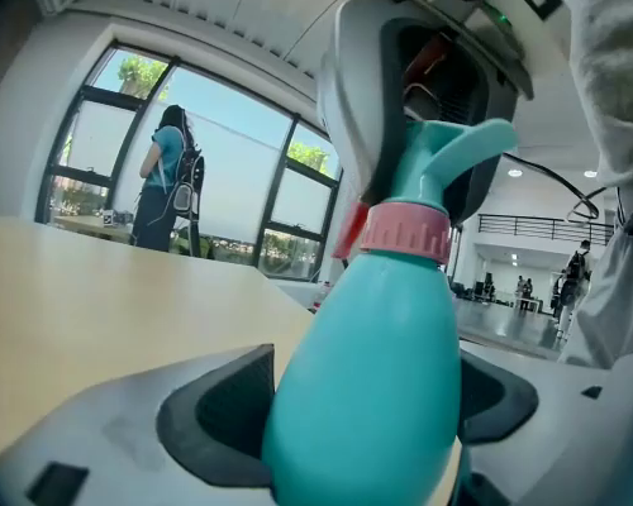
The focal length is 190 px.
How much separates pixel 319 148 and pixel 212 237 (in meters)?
1.900

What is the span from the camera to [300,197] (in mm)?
2611

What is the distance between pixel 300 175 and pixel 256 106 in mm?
1081

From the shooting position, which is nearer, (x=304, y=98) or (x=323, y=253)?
(x=304, y=98)

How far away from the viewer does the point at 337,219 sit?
2750 millimetres

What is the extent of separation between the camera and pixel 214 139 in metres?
1.981

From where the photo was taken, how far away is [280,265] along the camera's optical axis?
103.55 inches

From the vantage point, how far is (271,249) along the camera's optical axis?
8.308ft

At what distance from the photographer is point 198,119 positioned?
1.836 meters

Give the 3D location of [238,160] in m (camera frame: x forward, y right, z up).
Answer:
(2.163, -0.964, 1.105)

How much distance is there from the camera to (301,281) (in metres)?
2.835

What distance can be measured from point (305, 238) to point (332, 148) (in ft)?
4.805

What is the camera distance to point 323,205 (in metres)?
2.812

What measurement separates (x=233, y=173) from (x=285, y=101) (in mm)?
1131

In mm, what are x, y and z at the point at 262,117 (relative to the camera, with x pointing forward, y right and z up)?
(2188, -753, 1740)

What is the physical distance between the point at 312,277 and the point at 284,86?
258.5 centimetres

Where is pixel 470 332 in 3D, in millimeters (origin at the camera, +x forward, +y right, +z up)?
(2007, 2091, -1133)

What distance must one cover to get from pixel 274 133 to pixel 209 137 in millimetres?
801

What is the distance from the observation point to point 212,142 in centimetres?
197.5
